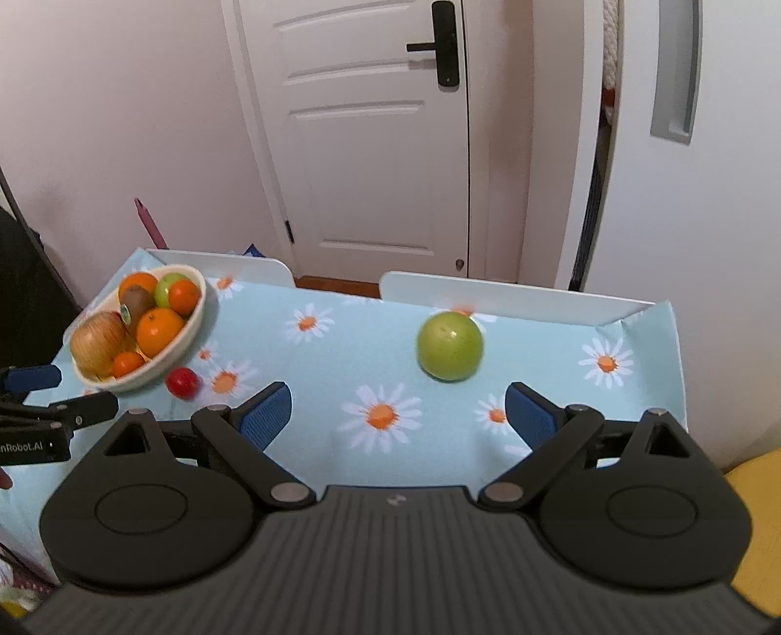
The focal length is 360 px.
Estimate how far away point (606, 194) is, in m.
0.295
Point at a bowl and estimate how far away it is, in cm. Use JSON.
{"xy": [177, 347], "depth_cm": 30.8}
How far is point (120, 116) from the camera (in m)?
0.680
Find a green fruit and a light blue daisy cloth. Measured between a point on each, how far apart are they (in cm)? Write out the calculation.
Green fruit: pixel (448, 338), depth ≈ 26.7 cm
Light blue daisy cloth: pixel (370, 419), depth ≈ 27.2 cm
Difference across the image ≈ 8.8 cm
Depth difference = 27.2 - 26.7 = 0.5 cm
Distance = √(difference across the image² + depth difference²) = √(8.8² + 0.5²) = 8.8 cm
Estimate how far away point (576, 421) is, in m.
0.081
